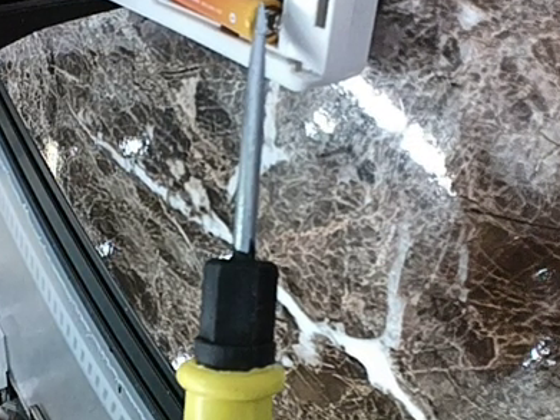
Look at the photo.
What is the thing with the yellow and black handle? It is a screwdriver with a metal shaft.
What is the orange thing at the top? It is a battery sitting in a white plastic case.
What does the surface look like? Shiny brown marble with white veins
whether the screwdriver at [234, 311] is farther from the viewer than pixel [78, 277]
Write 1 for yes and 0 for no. 0
